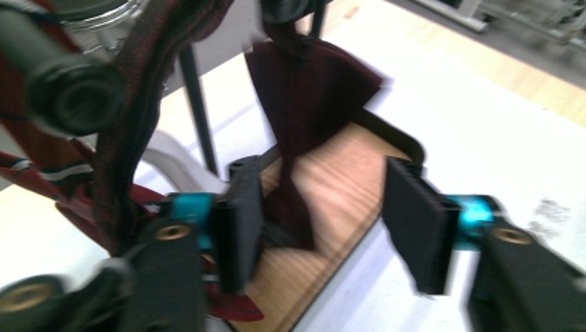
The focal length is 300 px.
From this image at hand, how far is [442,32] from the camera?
1.450 feet

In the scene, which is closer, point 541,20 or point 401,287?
point 401,287

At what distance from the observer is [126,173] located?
0.245ft

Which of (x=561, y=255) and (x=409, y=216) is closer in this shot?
(x=409, y=216)

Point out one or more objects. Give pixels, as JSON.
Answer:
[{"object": "dark red cloth", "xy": [304, 90]}]

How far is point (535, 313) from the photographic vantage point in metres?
0.047

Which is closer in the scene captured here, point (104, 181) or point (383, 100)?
point (104, 181)

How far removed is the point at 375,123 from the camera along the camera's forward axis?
27.0 cm

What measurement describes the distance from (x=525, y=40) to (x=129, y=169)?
85.03 inches

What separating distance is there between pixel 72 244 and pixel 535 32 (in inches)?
84.90

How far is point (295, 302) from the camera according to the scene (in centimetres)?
19.6

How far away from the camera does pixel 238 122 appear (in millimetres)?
291

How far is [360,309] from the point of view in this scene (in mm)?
203

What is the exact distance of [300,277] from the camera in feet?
0.672

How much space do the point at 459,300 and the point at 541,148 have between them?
19.4 centimetres

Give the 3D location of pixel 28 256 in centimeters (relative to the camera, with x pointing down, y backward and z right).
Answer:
(6.3, -20.7, -18.5)

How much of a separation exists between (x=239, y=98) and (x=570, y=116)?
390 mm

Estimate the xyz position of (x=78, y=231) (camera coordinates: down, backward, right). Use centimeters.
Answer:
(4.8, -22.0, -15.9)
